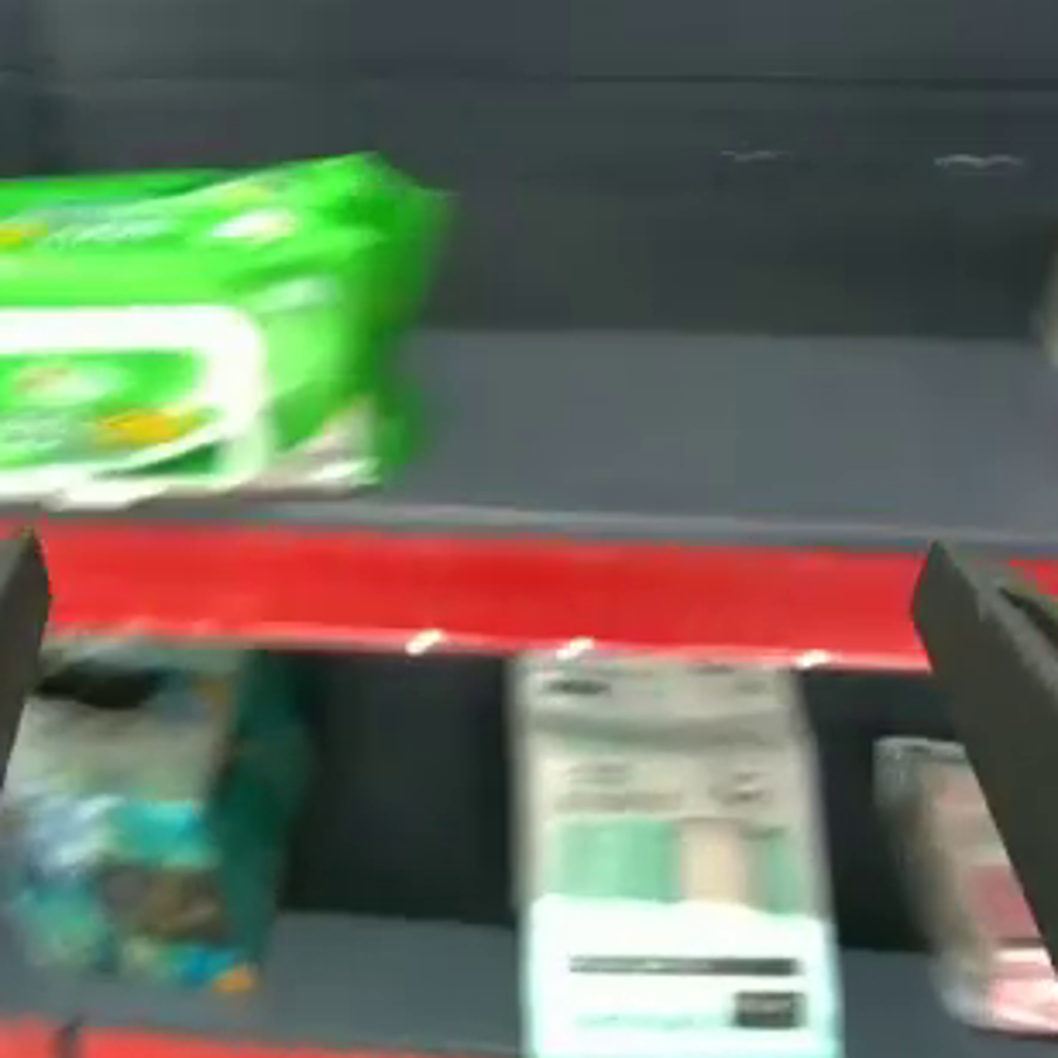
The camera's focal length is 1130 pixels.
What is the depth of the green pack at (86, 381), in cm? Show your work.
Actual span ≈ 11.1 cm
Edges: (75, 176), (93, 506)
Span in the image = √((93 − 75)² + (506 − 176)²) = 330 px
Distance = focal length × actual span ÷ span in the image = 1130 × 11.1 ÷ 330 = 38.0 cm
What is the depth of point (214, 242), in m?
0.342
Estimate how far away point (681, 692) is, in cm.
70.9
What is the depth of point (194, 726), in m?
0.607
